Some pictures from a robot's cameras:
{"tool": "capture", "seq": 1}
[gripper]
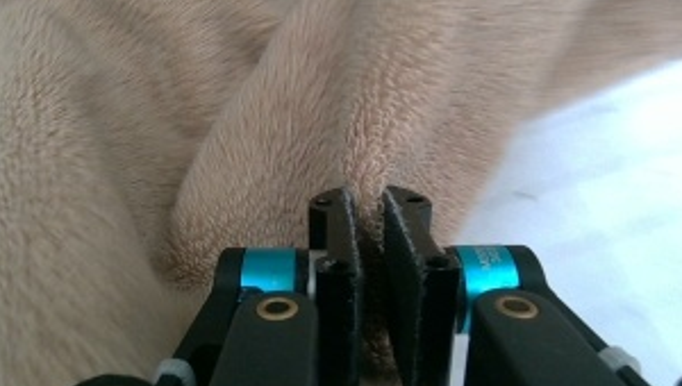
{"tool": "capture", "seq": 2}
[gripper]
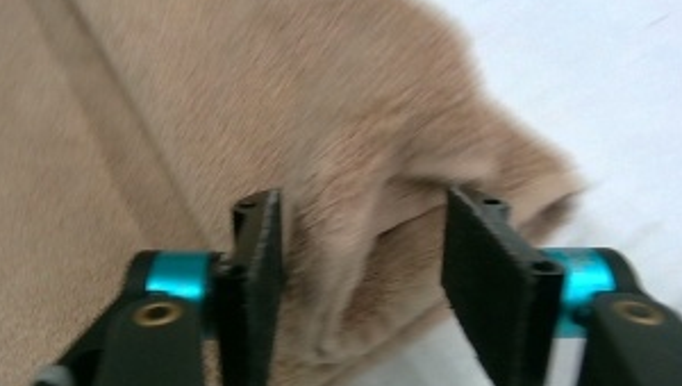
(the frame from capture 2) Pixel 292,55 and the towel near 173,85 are 50 mm apart.
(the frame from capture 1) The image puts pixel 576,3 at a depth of 147 mm.
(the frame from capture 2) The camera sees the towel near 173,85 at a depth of 183 mm.
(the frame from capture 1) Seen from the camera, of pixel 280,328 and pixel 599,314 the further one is pixel 599,314.
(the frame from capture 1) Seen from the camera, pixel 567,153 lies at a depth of 152 mm.
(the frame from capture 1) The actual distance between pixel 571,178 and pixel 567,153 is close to 8 mm.
